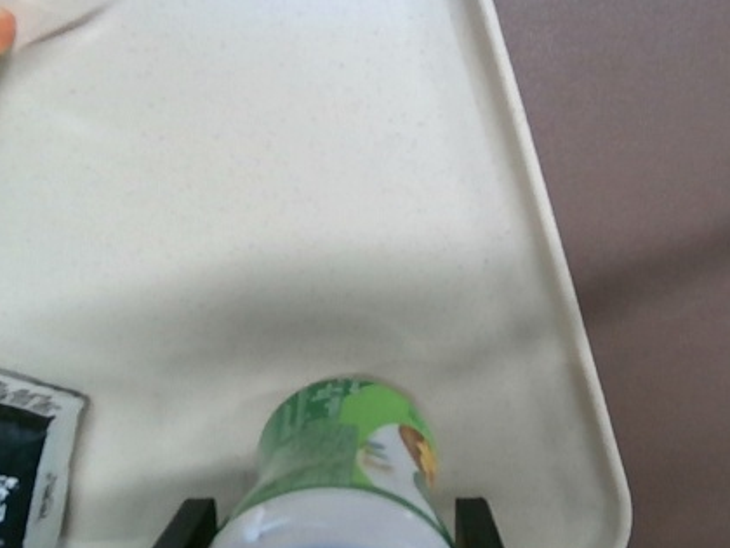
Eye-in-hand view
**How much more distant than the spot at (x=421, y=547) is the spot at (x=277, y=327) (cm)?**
Roughly 8.0 cm.

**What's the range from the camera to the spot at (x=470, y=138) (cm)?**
18.6 cm.

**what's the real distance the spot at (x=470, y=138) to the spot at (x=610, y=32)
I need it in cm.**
It's about 4.7 cm.

